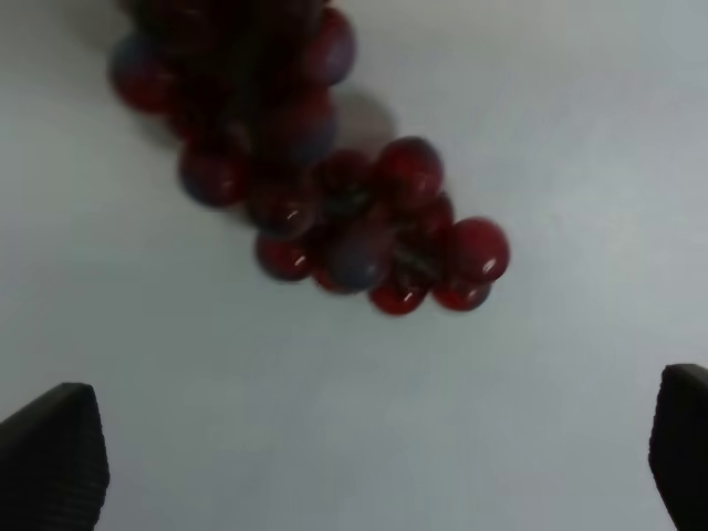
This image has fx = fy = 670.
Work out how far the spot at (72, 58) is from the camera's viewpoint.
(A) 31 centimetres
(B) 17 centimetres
(B)
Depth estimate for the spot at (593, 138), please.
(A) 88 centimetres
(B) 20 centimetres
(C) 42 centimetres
(B)
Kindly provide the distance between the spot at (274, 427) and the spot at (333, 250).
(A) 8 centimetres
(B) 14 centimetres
(A)
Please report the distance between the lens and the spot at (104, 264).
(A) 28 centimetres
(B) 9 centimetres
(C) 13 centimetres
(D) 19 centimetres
(D)
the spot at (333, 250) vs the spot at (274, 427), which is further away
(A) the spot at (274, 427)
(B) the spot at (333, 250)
(A)
